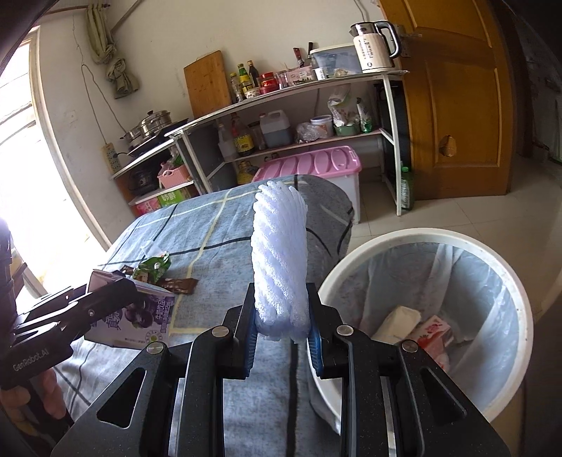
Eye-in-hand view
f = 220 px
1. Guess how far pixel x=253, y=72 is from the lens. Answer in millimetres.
It's 1028 mm away.
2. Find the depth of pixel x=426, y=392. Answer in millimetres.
Pixel x=426, y=392 sits about 45 mm away.
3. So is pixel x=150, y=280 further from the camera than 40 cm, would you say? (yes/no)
no
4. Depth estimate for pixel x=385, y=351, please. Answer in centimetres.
Roughly 6.5 cm.
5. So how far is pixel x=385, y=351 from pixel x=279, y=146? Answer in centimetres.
Just about 128.3 cm.
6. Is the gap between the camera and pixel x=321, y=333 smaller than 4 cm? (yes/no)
no
